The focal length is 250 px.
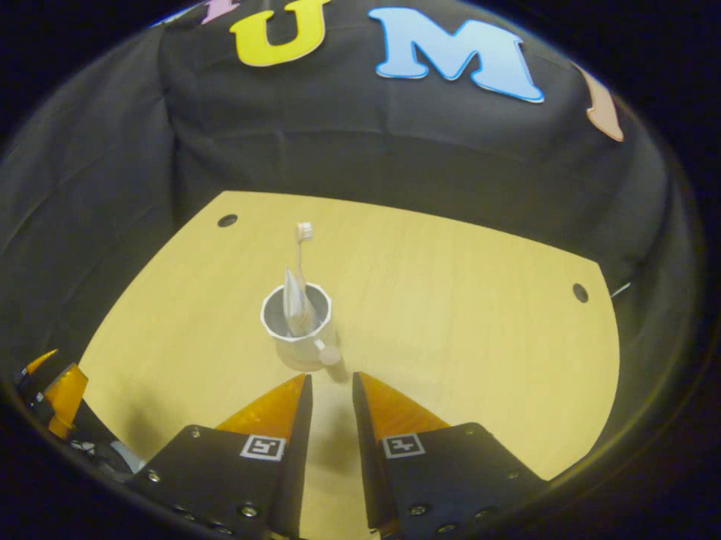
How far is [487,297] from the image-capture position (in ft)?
1.303

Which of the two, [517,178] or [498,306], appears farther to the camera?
[517,178]

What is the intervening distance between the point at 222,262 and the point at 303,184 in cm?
41.2

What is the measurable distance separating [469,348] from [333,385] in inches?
8.24

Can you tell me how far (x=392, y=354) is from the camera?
325mm

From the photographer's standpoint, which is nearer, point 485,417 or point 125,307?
point 485,417

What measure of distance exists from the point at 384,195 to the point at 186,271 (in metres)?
0.540

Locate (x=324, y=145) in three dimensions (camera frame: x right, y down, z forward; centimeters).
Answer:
(-8.6, -39.5, 60.1)

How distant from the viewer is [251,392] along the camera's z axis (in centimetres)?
26.8

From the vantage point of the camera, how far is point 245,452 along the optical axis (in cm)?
5.4

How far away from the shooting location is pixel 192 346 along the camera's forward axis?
1.029ft

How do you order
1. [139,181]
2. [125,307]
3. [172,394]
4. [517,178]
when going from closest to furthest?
[172,394] < [125,307] < [517,178] < [139,181]

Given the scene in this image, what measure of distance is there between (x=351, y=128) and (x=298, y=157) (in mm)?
203

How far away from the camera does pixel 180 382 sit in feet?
0.861

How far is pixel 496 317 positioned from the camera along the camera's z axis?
0.367 metres

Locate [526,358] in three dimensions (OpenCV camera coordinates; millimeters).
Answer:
(277, 148, 310)

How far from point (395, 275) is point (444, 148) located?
36.9cm

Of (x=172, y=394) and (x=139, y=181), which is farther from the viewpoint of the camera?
(x=139, y=181)

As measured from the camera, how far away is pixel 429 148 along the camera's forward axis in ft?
1.668

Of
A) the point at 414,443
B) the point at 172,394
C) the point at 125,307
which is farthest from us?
the point at 125,307

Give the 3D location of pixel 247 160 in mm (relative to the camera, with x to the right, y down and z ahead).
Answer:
(-370, -443, 718)

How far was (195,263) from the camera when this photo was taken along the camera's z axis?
451 millimetres

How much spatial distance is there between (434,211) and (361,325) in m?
0.431
